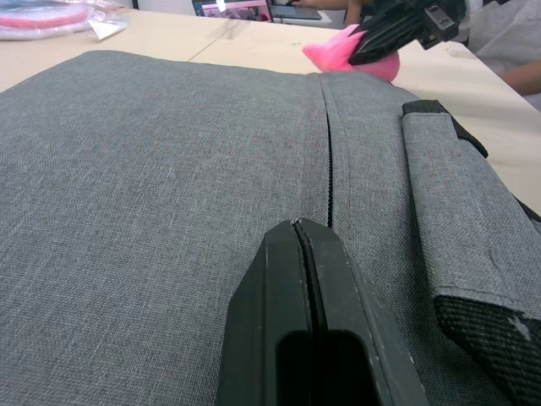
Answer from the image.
Comparing point (x=202, y=143) and point (x=262, y=79), the smaller distance from the camera belongs to point (x=202, y=143).
The depth at point (x=54, y=315) is 8.4 centimetres.
The range from the camera to point (x=434, y=309) is 7.7 centimetres.
Comparing how far point (x=287, y=141) and point (x=454, y=177) are from the camera, the farther is point (x=287, y=141).
